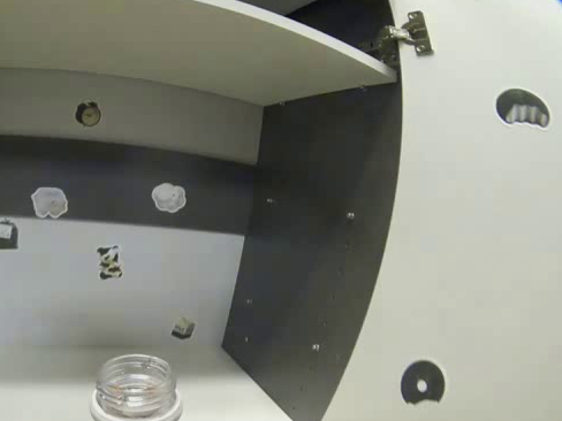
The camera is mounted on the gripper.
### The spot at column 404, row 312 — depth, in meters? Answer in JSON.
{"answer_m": 0.28}

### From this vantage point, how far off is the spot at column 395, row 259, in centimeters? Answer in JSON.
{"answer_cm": 30}

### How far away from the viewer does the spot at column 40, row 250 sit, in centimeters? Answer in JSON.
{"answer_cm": 37}

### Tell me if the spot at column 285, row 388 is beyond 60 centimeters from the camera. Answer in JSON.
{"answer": false}

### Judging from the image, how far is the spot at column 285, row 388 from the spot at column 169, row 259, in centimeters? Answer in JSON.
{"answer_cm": 24}

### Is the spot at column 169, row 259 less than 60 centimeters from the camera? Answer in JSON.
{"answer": true}

